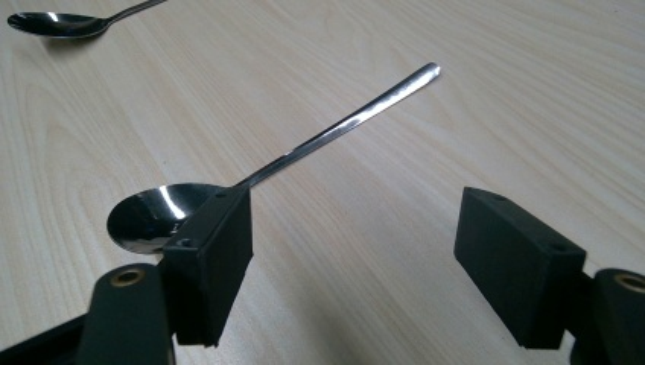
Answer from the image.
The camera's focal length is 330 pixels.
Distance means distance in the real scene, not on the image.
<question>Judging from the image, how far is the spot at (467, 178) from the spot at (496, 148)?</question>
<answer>1.0 inches</answer>
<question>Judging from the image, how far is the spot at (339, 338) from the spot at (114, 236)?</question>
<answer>3.8 inches</answer>
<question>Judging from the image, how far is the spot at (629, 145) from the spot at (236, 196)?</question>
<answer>7.5 inches</answer>
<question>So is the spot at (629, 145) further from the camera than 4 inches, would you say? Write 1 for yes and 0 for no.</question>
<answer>1</answer>
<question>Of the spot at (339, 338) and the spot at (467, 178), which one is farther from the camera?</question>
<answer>the spot at (467, 178)</answer>
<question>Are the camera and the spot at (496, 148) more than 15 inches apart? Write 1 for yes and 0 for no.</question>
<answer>0</answer>
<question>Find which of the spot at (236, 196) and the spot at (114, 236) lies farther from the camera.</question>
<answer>the spot at (114, 236)</answer>
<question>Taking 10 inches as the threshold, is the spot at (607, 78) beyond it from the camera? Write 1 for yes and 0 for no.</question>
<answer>0</answer>
